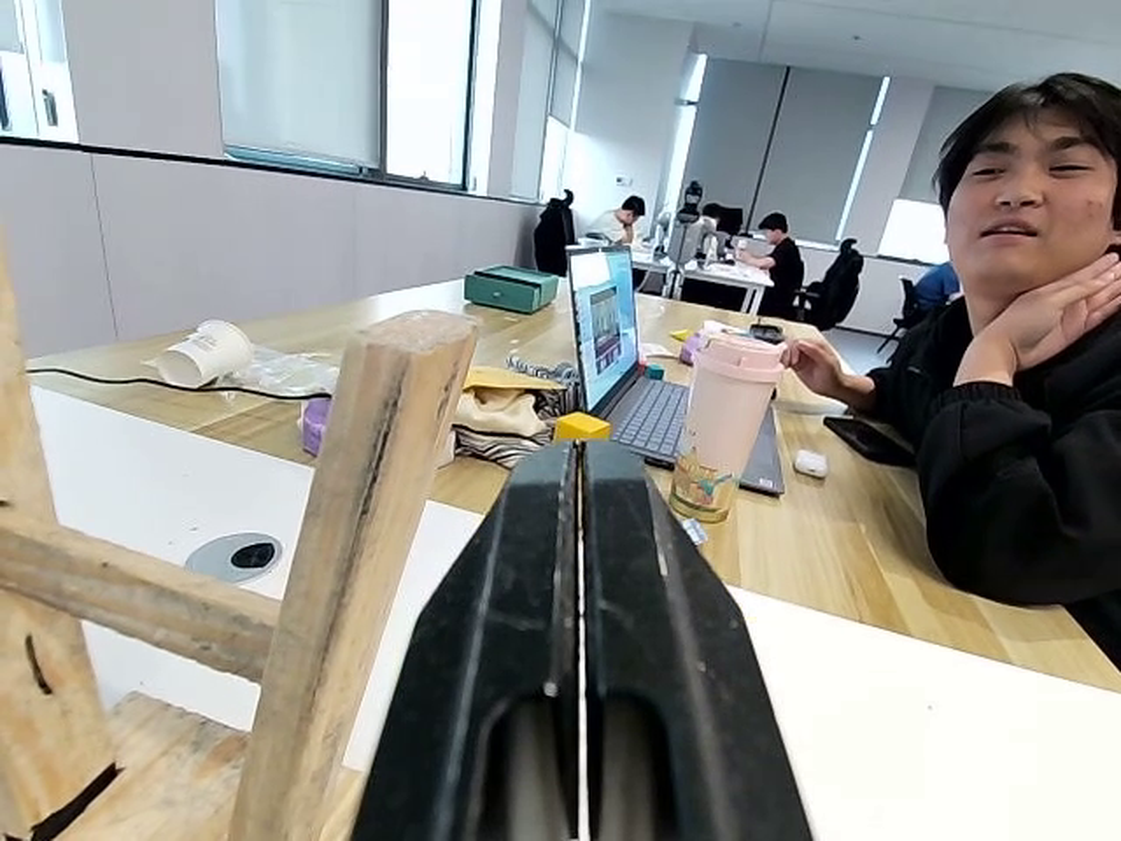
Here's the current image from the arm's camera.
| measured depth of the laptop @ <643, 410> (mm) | 764 |
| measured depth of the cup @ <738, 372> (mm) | 490 |
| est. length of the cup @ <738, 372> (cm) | 17.8 |
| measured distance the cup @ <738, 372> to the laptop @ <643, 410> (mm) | 279 |
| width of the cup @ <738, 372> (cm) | 7.0 |
